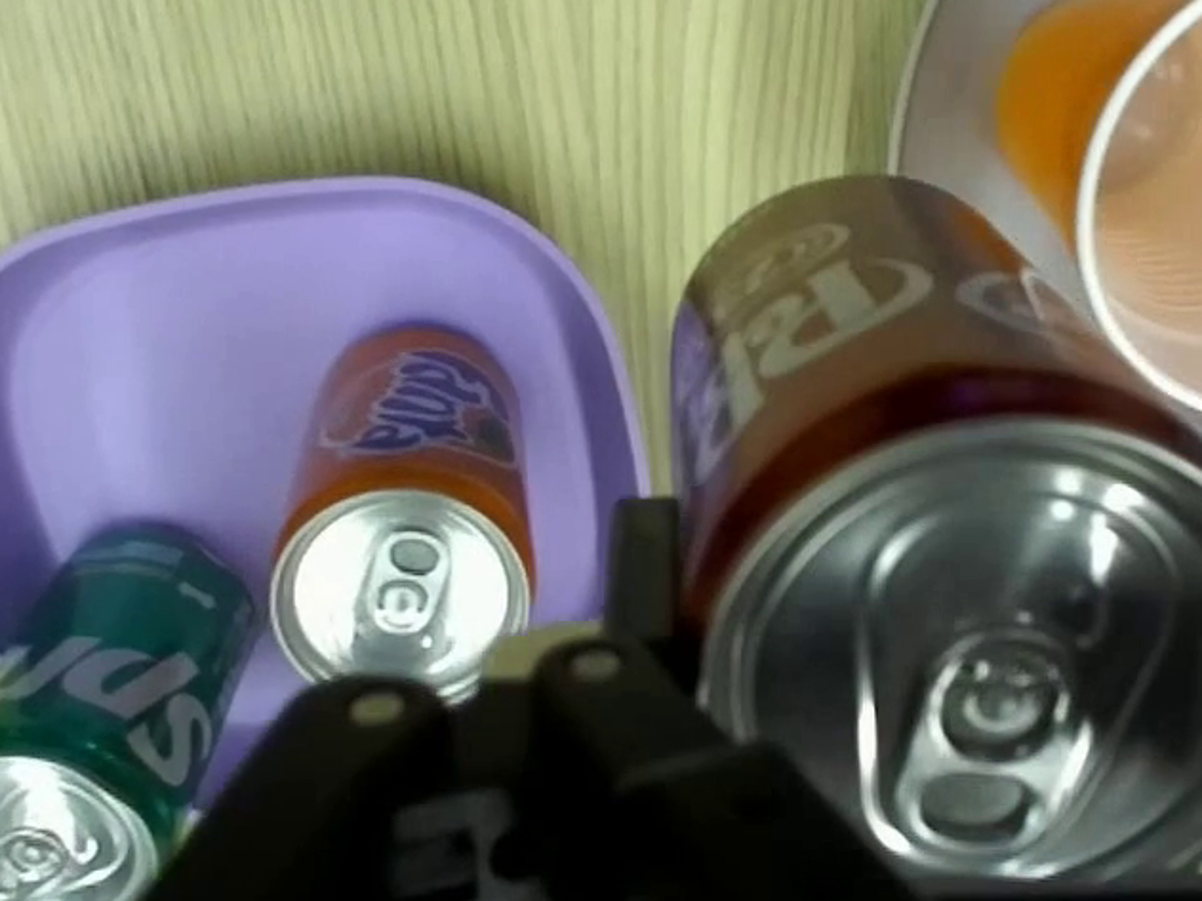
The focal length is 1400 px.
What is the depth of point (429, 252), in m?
0.373
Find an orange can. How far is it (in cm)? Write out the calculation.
Position in the image: (399, 593)
Opposite edges: (295, 490), (528, 525)
Apparent span = √((528 − 295)² + (525 − 490)²) = 236 px
True span ≈ 5.0 cm
Depth = focal length × true span ÷ apparent span = 1400 × 5.0 ÷ 236 = 29.7 cm
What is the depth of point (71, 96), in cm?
35.5
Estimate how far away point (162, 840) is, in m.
0.319
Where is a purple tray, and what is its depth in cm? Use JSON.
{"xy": [138, 340], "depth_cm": 37.5}
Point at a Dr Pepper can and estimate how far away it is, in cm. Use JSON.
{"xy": [993, 593], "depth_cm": 12.8}
